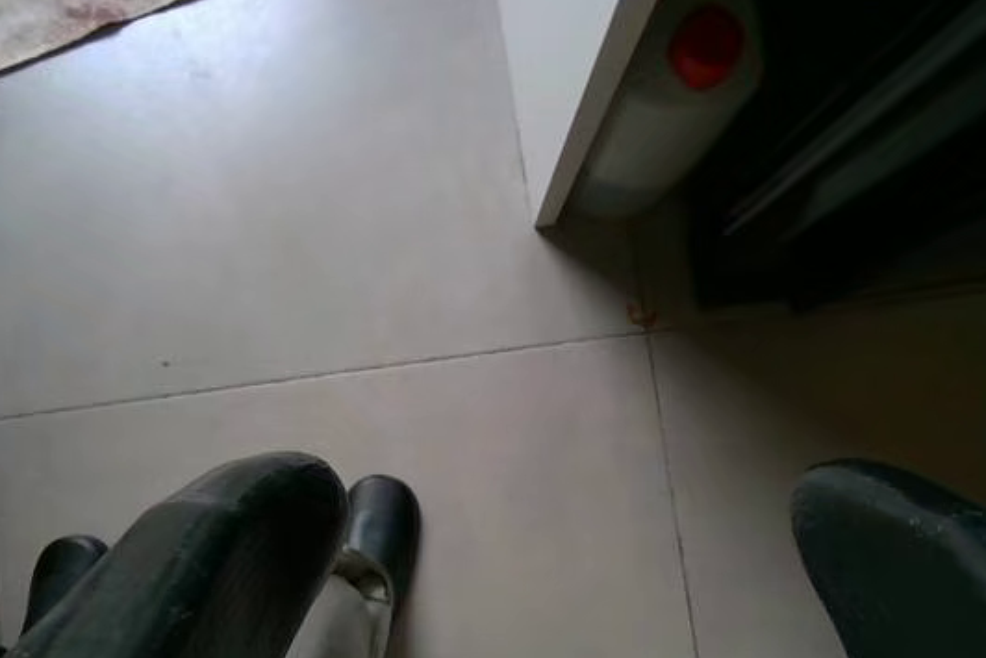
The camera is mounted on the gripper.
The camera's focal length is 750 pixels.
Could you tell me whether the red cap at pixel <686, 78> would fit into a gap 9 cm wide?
yes

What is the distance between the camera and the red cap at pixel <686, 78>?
about 43.5 cm

